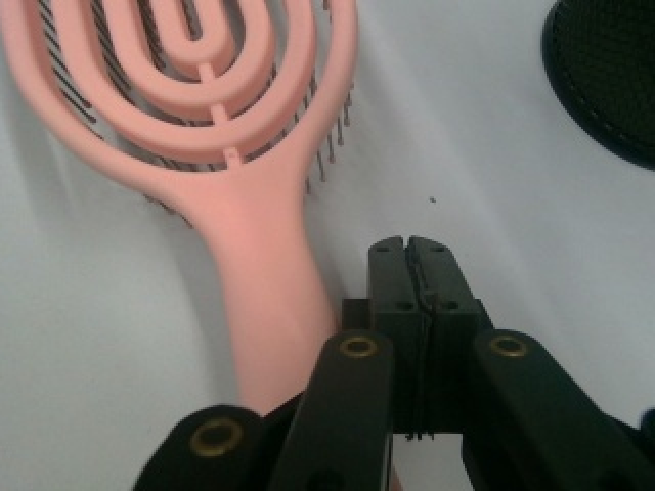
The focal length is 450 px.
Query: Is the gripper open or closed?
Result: Closed, or very nearly so
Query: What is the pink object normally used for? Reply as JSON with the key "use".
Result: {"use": "brushing and detangling hair"}
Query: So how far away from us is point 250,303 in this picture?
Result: 8.8 centimetres
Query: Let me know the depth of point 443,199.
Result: 12.8 centimetres
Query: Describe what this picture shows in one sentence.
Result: A black gripper is over a white surface beside a pink hairbrush with a looped, open-backed head, and part of a rounded black object is visible at the upper right.
